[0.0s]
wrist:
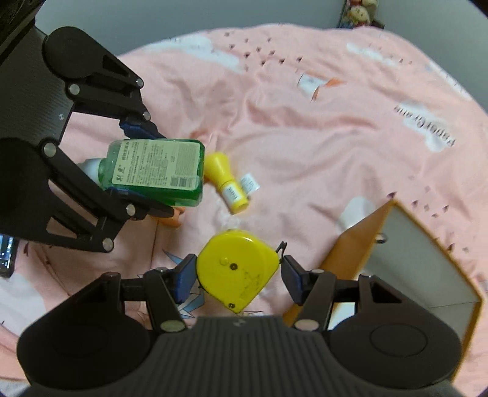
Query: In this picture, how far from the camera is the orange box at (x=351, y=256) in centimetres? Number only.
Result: 18.6
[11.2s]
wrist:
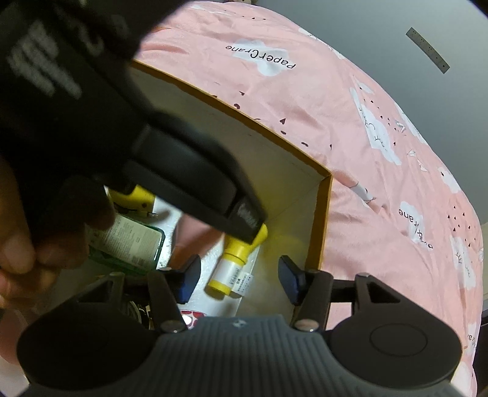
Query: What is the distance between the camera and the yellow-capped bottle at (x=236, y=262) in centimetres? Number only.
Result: 20.8
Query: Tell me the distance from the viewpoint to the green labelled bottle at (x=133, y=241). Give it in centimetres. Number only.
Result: 17.3
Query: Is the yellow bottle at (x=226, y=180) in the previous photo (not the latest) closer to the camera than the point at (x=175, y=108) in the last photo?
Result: No.
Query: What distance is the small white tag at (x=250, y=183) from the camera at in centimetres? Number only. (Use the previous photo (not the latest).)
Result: 27.0
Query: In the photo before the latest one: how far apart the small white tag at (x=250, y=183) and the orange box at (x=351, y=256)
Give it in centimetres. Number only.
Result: 14.2
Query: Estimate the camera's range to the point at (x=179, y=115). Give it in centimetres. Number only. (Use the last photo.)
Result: 18.4
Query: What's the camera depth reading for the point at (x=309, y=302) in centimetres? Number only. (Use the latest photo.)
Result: 7.1
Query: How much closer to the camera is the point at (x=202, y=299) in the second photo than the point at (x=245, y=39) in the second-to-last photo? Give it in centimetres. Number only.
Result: 22.9
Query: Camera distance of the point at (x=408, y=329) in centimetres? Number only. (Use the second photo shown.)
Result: 4.5
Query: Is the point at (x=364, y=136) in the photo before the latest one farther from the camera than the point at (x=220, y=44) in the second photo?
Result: No.
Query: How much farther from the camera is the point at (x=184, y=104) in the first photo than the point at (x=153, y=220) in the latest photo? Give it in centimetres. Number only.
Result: 7.5
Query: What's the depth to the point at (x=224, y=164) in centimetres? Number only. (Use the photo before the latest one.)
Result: 28.4
